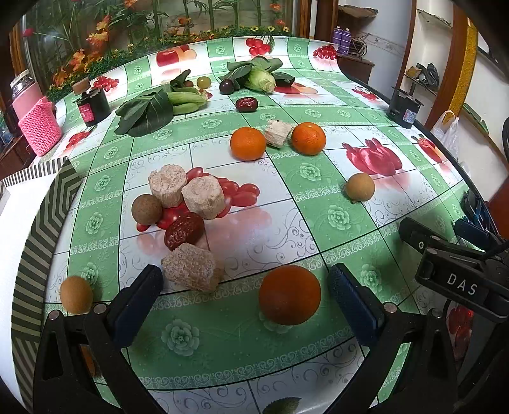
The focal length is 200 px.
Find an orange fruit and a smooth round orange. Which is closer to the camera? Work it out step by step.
Orange fruit: pixel (248, 143), depth: about 15.4 cm
Smooth round orange: pixel (289, 295), depth: about 8.2 cm
Depths: 8.2 < 15.4
Closer to the camera: smooth round orange
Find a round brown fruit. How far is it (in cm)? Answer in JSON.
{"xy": [145, 209], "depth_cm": 12.1}
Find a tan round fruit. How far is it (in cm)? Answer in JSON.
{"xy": [359, 187], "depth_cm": 13.2}
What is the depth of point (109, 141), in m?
0.206
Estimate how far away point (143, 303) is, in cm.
8.0
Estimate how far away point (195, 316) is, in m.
0.098
